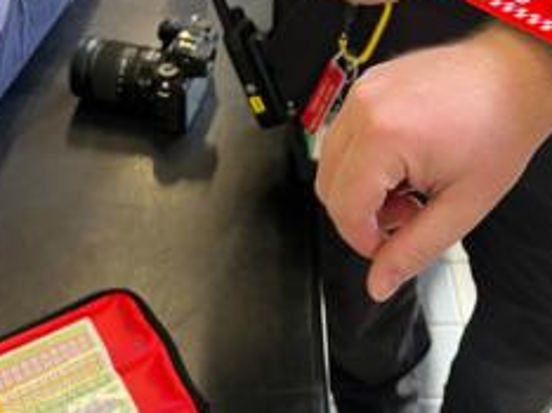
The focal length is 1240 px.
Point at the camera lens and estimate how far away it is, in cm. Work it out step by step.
Position in the image: (114, 71)
Edge pixels: (71, 67), (152, 79)
Size in the image = sqrt((152 - 71)^2 + (79 - 67)^2) = 82 px
Physical size: about 7.5 cm
Distance from the camera = focal length * physical size / size in the image = 1240 * 7.5 / 82 = 113.4 cm
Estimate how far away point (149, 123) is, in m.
1.17
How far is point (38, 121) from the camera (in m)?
1.16
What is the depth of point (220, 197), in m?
1.11
